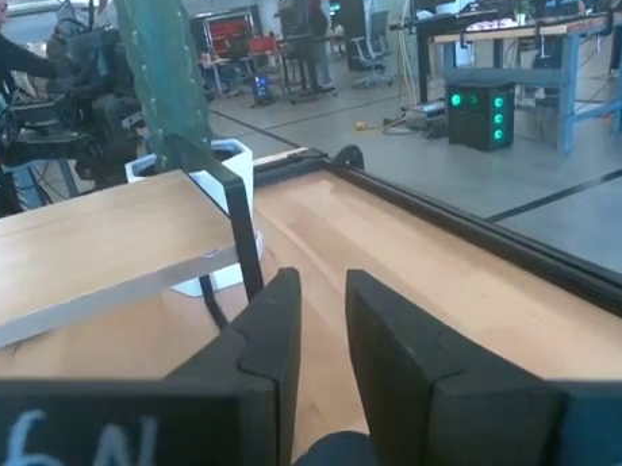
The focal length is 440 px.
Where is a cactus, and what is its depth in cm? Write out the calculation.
Pixel: (161, 54)
Edge pixels: (134, 77), (197, 60)
Span in the image = sqrt((197 - 134)**2 + (77 - 60)**2) = 65 px
Physical span ~ 6.6 cm
Distance = focal length * physical span / span in the image = 440 * 6.6 / 65 = 44.7 cm
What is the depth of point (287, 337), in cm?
7.4
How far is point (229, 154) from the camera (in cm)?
48.8
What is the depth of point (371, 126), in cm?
435.5
